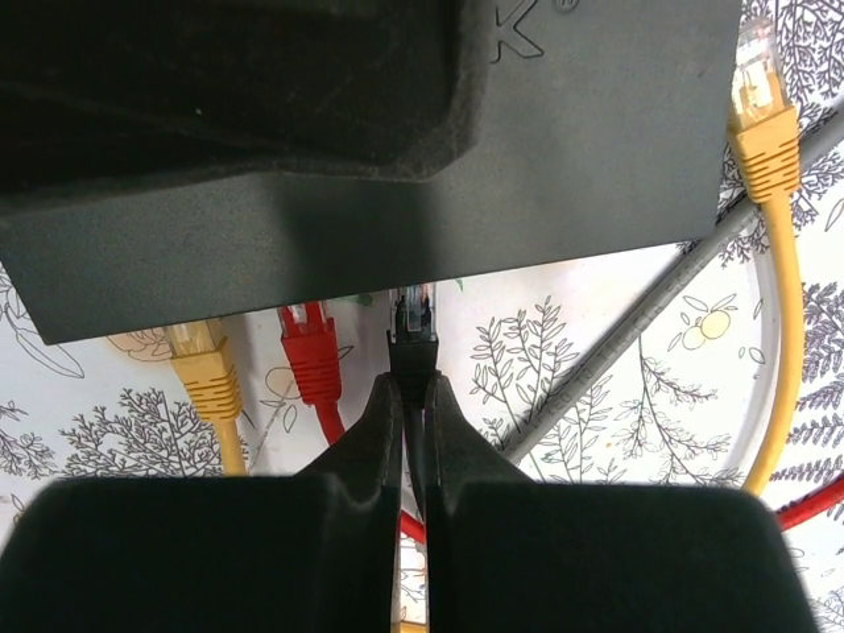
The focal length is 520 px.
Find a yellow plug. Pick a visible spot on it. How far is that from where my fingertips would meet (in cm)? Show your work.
Where the fingertips would meet: pixel (417, 389), depth ≈ 14.9 cm
Yellow plug: pixel (203, 363), depth ≈ 13.2 cm
Ahead = object depth - fingertip depth = 13.2 - 14.9 = -1.7 cm
Right of the fingertips ≈ -5.4 cm
Down from the fingertips ≈ -0.9 cm
Straight-line distance = √(ahead² + right² + down²) = √((-1.7)² + (-5.4)² + (-0.9)²) = 5.7 cm
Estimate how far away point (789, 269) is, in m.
0.14
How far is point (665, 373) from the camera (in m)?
0.17
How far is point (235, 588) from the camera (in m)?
0.03
